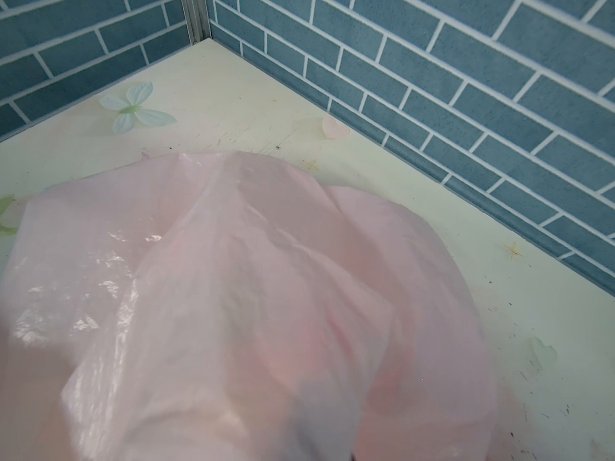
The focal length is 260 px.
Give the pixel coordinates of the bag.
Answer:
(253, 299)

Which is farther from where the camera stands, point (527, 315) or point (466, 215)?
point (466, 215)

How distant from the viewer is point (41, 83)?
1.326 ft

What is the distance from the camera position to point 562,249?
423 millimetres

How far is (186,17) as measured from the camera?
0.538m

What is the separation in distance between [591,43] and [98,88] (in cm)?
69.6

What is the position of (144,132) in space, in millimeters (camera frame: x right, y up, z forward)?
(-246, 138, 399)

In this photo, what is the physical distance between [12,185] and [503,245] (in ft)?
2.243

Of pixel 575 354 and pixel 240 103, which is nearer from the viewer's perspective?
pixel 575 354

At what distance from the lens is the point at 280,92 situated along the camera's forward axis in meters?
0.495

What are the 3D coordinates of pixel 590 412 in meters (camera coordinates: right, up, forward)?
(0.345, -0.207, 0.303)

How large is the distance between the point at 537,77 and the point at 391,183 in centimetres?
20.5

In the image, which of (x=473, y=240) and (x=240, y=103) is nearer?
(x=473, y=240)

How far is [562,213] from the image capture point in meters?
0.390

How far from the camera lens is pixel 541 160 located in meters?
0.365

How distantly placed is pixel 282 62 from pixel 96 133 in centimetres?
33.8

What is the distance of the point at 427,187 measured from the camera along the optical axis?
1.424 feet

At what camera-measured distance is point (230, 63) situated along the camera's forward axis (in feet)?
1.679
